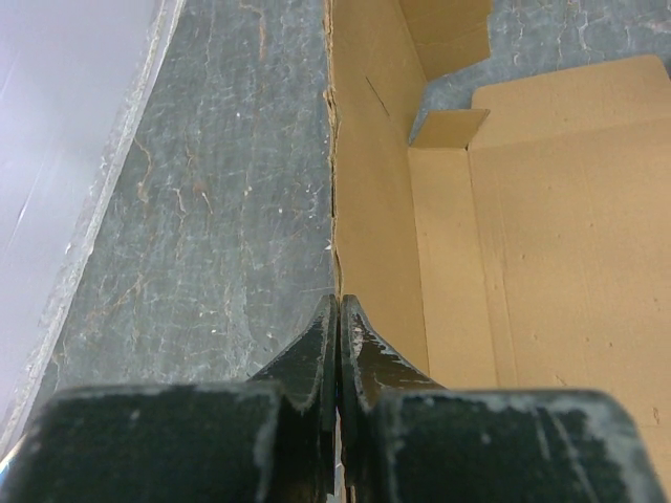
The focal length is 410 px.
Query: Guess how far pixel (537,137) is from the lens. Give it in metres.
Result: 0.373 metres
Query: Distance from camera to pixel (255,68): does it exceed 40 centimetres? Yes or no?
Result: yes
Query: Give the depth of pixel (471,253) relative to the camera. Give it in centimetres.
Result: 37.4 centimetres
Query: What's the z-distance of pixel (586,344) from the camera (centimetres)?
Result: 33.0 centimetres
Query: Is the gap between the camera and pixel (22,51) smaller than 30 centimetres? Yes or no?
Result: no
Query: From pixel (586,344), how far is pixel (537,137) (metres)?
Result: 0.186 metres
